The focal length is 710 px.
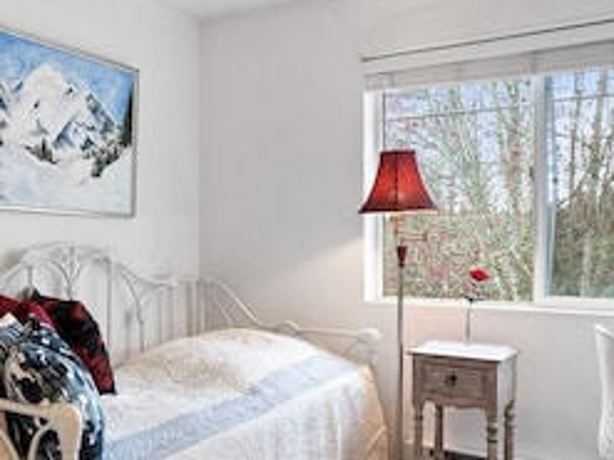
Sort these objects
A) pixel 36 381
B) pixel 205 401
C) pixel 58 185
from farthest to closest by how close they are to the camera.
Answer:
pixel 58 185
pixel 205 401
pixel 36 381

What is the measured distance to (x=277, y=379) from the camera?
291cm

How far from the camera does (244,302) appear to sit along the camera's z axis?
389 centimetres

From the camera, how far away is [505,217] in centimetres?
352

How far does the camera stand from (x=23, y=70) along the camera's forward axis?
2.82 metres

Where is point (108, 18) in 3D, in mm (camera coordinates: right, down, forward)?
(-971, -1020, 3348)

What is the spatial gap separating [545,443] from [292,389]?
1.17m

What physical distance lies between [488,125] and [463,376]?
1.22 metres

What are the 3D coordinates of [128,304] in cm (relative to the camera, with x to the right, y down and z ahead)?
(-90, 37, 345)

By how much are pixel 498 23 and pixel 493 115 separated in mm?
410

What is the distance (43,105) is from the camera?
2926mm

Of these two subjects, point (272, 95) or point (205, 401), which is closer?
point (205, 401)

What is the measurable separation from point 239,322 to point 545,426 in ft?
5.02

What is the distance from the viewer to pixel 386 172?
3237 millimetres

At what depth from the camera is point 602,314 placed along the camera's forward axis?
10.6ft

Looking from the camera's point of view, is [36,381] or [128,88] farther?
[128,88]

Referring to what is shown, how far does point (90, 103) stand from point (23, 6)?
1.74ft

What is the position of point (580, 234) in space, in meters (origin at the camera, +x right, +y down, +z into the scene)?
(1.13, 0.03, 3.39)

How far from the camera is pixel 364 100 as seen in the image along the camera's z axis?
3.68 metres

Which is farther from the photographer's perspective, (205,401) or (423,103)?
(423,103)

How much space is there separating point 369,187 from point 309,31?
2.87ft

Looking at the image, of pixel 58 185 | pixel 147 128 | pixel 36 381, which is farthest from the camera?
pixel 147 128

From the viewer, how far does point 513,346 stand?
11.0ft
